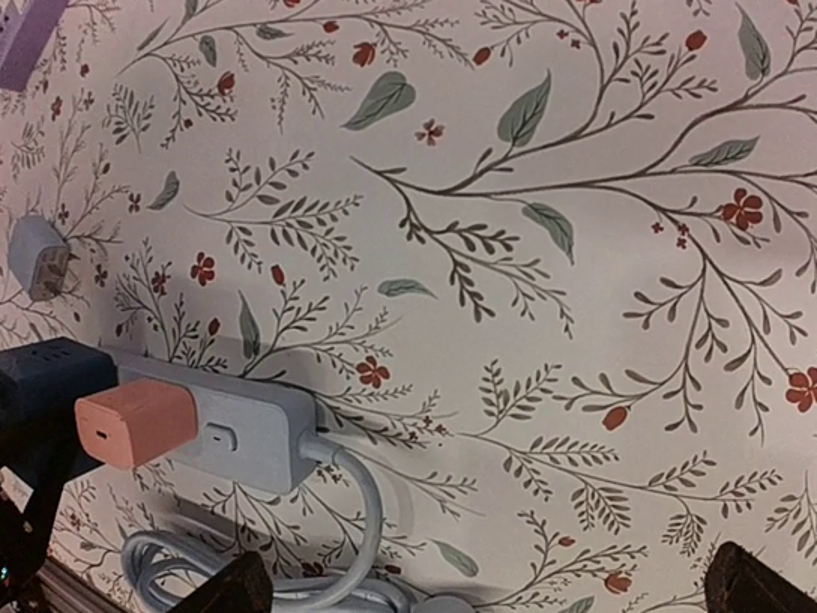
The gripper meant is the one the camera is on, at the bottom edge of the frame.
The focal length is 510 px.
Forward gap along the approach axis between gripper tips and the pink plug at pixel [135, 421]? 77 millimeters
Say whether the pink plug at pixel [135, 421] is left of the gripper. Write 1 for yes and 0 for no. 1
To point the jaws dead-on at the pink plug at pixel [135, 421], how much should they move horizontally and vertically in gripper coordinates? left 141 millimeters and down 22 millimeters
